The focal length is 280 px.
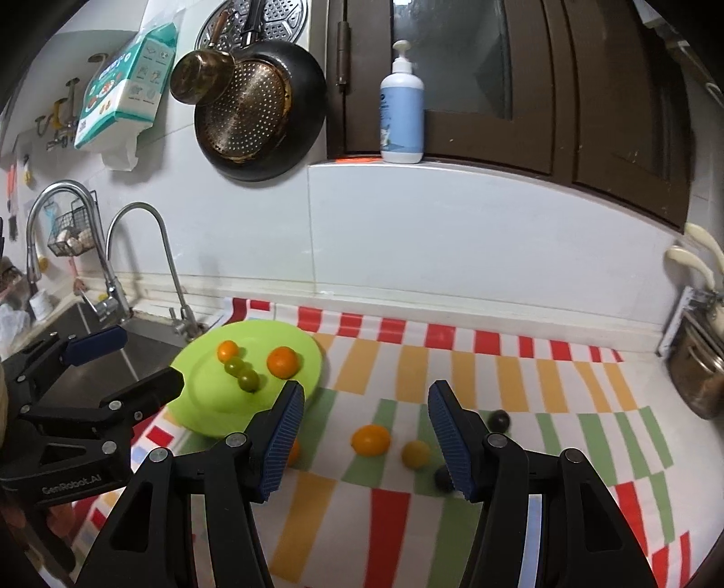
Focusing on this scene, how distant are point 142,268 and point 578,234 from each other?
0.885 m

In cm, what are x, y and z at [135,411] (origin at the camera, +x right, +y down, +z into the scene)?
(-10.9, 4.8, 9.2)

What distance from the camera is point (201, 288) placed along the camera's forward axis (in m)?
0.484

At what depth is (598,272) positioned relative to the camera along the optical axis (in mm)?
329

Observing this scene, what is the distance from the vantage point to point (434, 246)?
0.375 meters

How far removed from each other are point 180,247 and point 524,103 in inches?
26.23

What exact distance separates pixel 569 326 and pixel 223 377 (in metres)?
0.529

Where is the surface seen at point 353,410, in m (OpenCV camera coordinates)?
(-0.015, 0.112, 0.301)

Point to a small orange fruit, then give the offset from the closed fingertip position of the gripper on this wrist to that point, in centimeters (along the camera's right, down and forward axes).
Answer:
(371, 440), offset (0.4, 8.4, 11.2)

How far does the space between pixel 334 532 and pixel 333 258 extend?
355 mm

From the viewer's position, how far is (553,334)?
382mm

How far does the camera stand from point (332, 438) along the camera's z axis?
267 millimetres

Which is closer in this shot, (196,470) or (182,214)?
(196,470)

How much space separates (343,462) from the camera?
0.799 feet

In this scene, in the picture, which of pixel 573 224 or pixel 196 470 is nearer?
pixel 196 470

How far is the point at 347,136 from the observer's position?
14.74 inches

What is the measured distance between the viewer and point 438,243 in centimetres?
37.2

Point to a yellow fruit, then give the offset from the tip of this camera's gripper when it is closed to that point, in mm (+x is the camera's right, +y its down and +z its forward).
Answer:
(415, 453), offset (44, 95, 102)

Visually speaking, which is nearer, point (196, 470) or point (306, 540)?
point (196, 470)

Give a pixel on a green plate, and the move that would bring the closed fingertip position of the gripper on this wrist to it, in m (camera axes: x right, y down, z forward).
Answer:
(204, 407), offset (-0.195, 0.079, 0.150)
